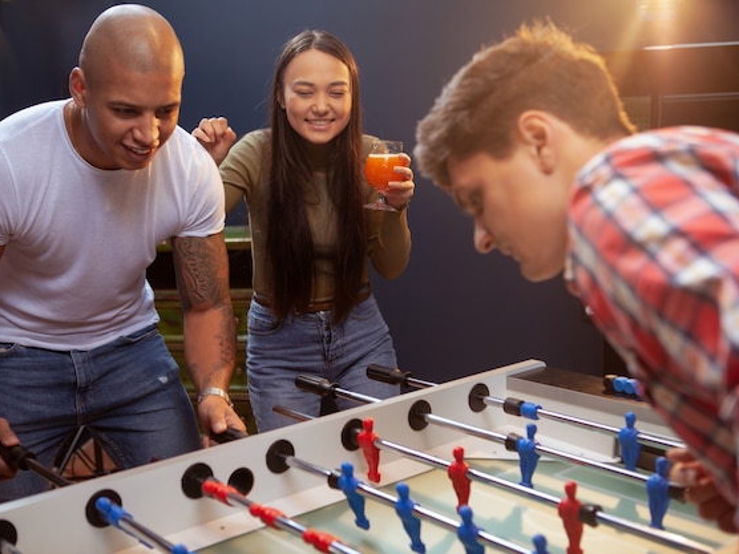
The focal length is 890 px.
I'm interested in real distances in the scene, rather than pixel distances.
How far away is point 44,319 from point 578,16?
2.81m

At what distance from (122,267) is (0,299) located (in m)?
0.31

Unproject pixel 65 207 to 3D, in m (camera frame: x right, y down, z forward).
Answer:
(-0.73, -0.17, 2.12)

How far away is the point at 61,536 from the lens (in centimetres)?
138

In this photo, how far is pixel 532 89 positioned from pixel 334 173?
1.71m

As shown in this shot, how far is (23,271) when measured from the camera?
7.17 feet

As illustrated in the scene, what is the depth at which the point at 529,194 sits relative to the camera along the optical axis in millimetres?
1026

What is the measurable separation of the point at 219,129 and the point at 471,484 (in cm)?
150

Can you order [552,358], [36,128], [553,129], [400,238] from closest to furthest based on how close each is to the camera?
1. [553,129]
2. [36,128]
3. [400,238]
4. [552,358]

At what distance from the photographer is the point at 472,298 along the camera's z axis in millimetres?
4370

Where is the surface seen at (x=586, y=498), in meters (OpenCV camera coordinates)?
(0.40, 0.41, 1.65)

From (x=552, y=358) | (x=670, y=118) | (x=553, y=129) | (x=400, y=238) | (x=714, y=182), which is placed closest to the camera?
(x=714, y=182)

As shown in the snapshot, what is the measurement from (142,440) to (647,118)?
7.15 feet

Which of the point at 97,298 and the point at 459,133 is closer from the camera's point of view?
the point at 459,133

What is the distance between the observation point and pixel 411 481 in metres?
1.73

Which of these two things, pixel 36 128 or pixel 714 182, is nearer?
pixel 714 182

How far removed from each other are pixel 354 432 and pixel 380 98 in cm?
287

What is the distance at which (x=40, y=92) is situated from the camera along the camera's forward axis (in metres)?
4.42

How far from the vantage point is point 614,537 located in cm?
151

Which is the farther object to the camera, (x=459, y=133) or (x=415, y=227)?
(x=415, y=227)

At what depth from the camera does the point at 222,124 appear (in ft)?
8.99

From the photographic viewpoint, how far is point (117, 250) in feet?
7.27

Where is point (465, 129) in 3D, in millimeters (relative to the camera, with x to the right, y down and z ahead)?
(117, -179, 1082)
